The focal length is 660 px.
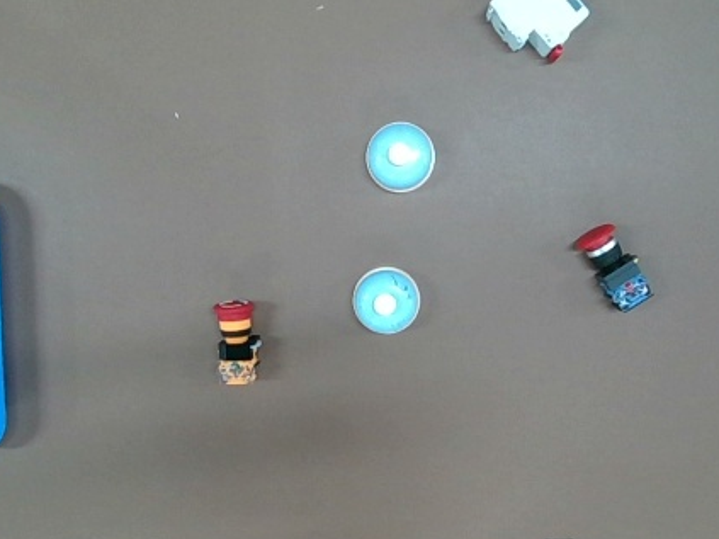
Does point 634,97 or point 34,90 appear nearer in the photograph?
point 634,97

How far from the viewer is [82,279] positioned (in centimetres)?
66.0

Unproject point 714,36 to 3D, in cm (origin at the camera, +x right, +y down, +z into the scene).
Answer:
(32.5, -21.3, 59.7)

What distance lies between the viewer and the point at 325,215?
2.091 ft

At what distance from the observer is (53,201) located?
65.6 centimetres

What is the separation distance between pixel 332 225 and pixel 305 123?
0.323 feet

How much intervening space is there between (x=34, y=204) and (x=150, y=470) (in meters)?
0.29

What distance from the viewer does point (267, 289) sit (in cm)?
64.7

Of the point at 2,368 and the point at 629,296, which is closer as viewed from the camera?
the point at 629,296

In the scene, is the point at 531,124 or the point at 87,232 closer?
the point at 531,124

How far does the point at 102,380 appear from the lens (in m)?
0.67

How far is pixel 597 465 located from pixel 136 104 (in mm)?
569

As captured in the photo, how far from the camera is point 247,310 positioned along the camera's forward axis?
2.044 feet

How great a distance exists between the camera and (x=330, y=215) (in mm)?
637

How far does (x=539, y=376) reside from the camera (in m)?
0.63

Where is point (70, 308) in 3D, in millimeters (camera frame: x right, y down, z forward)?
(-286, 40, 664)

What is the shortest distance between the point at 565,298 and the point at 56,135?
51.2cm

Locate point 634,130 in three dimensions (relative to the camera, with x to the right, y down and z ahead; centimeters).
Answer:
(25.7, -13.0, 60.8)

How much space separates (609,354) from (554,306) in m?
0.07

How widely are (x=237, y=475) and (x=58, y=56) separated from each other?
0.44m

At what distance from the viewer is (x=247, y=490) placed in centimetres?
66.5
